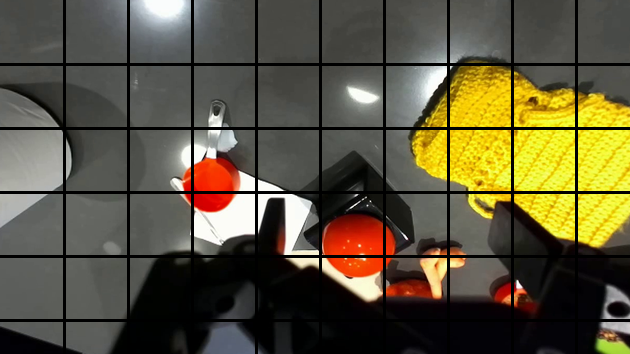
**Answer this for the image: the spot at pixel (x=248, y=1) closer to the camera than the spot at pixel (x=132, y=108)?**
yes

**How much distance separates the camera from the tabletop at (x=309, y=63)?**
45.3 centimetres

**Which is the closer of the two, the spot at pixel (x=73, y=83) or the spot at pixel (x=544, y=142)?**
the spot at pixel (x=544, y=142)

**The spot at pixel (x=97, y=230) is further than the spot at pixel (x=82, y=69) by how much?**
13.8 centimetres

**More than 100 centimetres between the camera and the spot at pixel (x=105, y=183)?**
no

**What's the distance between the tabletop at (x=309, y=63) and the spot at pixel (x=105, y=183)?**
36.6 centimetres

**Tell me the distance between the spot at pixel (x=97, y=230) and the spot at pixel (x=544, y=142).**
65.8 centimetres

